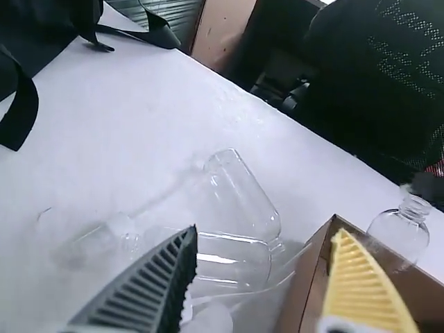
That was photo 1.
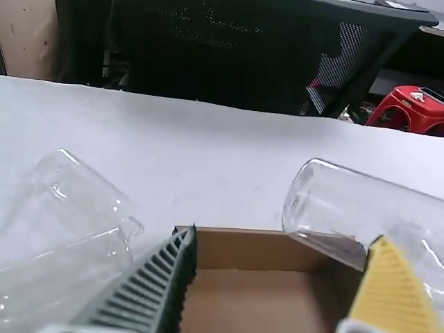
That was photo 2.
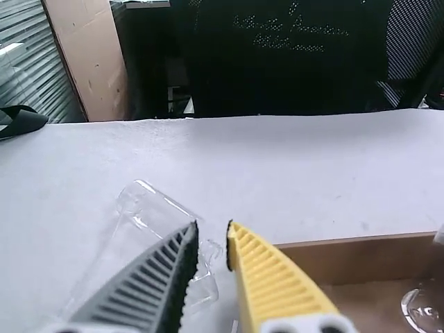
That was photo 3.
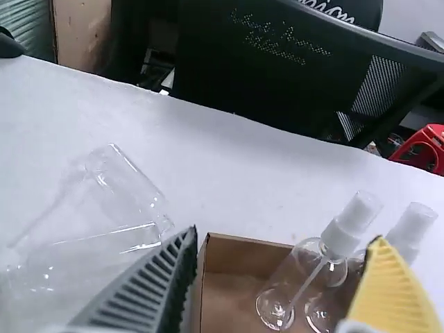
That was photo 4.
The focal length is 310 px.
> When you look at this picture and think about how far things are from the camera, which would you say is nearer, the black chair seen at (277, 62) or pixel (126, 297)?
pixel (126, 297)
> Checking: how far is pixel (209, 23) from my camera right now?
approx. 19.6 inches
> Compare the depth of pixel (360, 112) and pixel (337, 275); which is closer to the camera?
pixel (337, 275)
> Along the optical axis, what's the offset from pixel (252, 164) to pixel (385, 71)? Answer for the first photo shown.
approx. 3.8 inches
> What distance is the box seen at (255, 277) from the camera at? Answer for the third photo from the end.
approx. 10.6 inches
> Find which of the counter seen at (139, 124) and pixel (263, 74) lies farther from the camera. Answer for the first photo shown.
pixel (263, 74)
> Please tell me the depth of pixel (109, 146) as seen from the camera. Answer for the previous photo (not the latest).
approx. 16.3 inches
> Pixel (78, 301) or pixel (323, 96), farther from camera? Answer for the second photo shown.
pixel (323, 96)
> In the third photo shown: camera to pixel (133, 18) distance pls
approx. 49.9 inches
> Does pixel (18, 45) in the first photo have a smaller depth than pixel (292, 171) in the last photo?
yes
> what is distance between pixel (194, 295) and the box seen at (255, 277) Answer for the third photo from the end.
approx. 2.2 inches
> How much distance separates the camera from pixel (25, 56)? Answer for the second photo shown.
approx. 34.4 inches
